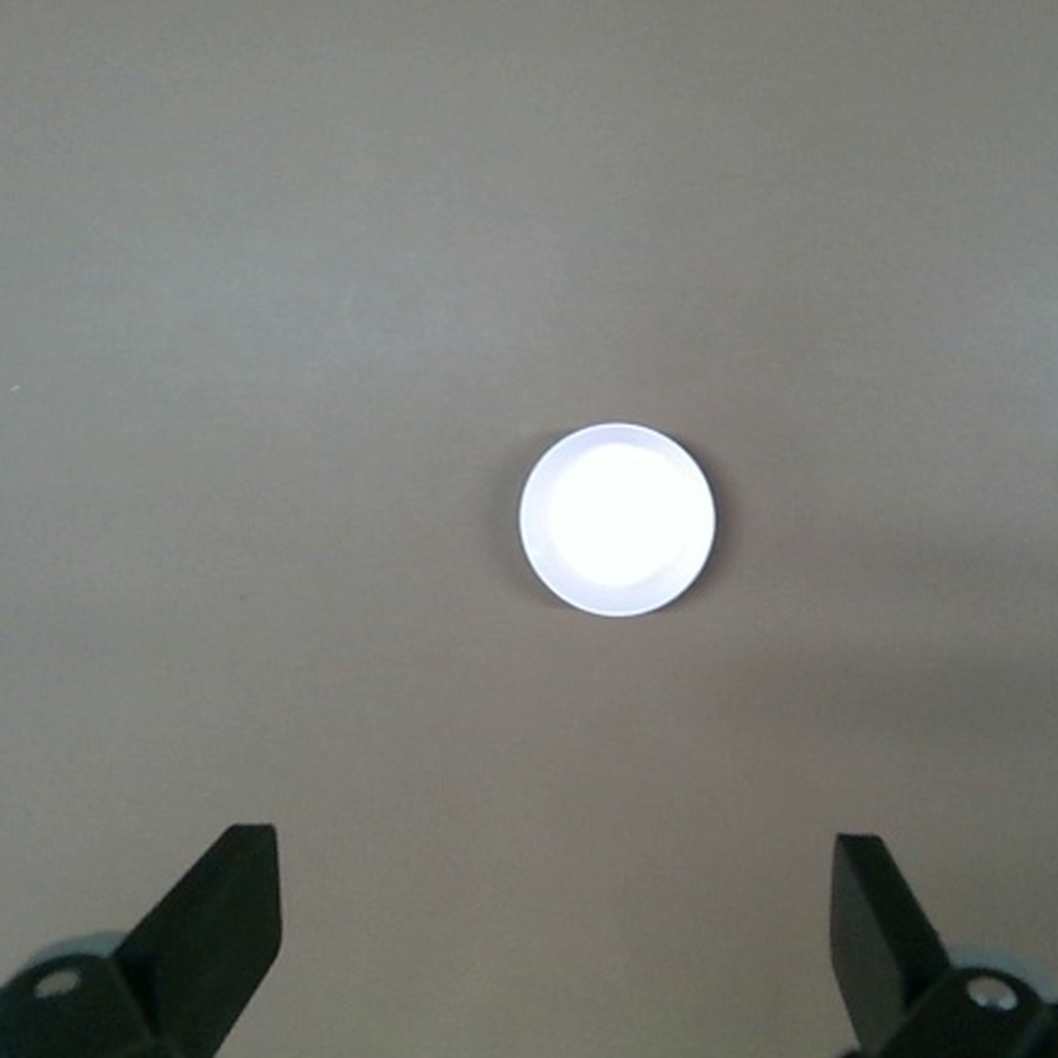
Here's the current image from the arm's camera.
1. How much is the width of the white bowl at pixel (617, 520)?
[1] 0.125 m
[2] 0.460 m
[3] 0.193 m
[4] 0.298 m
1
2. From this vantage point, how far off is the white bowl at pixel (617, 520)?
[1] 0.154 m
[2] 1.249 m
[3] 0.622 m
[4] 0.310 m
3
